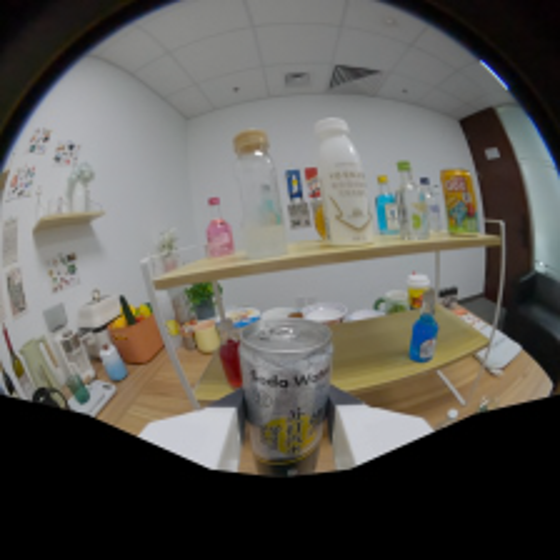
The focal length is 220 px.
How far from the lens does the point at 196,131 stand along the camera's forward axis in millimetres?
1776

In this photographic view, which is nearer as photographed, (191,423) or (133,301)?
(191,423)

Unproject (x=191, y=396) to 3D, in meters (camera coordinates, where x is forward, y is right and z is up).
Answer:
(0.246, -0.119, -0.154)

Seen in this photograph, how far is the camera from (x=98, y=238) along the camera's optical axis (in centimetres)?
79.2

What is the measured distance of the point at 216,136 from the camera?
1.790m

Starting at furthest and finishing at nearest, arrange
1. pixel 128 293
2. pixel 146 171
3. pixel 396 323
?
pixel 146 171 → pixel 128 293 → pixel 396 323

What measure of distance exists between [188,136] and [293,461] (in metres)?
2.570

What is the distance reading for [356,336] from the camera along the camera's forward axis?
361 millimetres

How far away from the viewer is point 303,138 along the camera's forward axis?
1770 millimetres

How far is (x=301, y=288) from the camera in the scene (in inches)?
83.41

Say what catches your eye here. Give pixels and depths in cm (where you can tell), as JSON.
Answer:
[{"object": "silver soda water can", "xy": [286, 376]}, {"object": "two-level wooden shelf", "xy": [376, 251], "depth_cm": 19.4}, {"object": "orange pot", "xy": [138, 338], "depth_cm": 59.5}, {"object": "yellow can", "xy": [458, 201]}, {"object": "white bottle", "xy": [341, 176], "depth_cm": 19.4}, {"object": "red cup", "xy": [231, 358], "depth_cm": 25.7}]

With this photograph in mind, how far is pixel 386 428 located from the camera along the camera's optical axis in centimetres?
6.2

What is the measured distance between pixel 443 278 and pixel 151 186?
3.000 metres

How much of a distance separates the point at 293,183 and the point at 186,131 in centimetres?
135.1

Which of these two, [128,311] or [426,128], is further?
[426,128]

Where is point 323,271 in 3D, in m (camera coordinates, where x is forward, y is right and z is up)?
(2.067, 0.418, 0.099)

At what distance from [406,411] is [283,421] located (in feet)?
1.248

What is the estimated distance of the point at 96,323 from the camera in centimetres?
56.3
